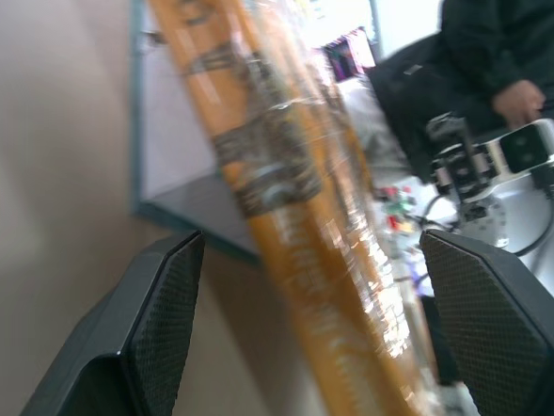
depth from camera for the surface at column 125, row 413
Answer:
About 6.0 centimeters from the camera.
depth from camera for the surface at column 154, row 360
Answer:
About 6.6 centimeters from the camera.
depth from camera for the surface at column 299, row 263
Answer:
About 10.2 centimeters from the camera.
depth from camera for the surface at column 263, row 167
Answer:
About 9.7 centimeters from the camera.
